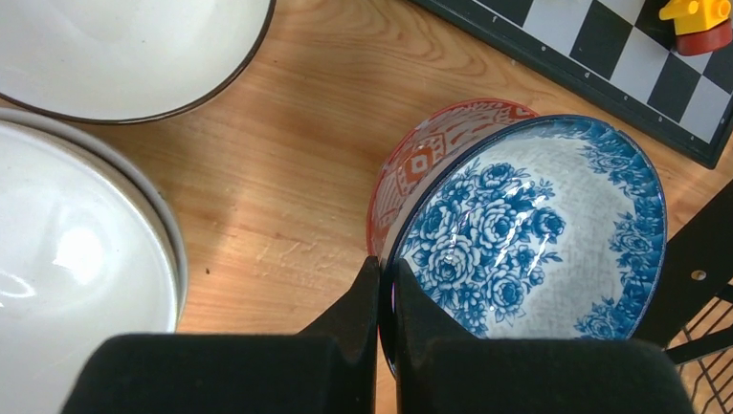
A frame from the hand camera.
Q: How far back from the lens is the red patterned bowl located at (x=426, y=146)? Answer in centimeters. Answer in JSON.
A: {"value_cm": 16.5}
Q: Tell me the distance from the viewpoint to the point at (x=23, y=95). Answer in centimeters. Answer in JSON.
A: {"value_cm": 13.8}
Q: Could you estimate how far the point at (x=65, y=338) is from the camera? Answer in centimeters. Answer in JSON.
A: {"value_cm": 17.6}
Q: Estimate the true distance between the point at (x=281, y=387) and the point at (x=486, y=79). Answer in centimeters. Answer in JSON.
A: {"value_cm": 24.6}
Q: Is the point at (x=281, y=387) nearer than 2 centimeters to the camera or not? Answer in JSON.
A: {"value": false}
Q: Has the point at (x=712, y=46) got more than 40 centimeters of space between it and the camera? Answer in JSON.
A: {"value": false}
